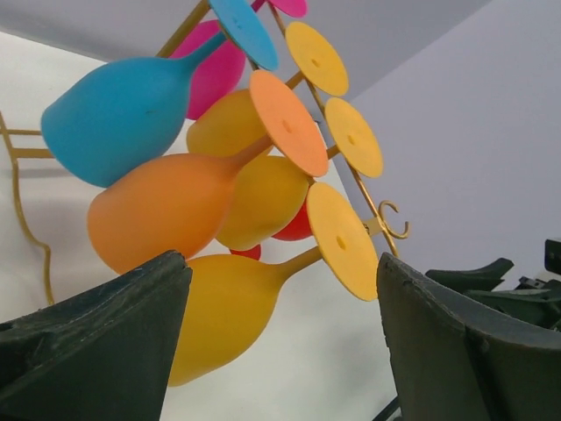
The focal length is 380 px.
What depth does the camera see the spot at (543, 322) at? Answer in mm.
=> 381mm.
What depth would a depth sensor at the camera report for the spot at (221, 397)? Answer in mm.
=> 505mm.
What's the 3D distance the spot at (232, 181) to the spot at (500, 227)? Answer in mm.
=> 764mm.
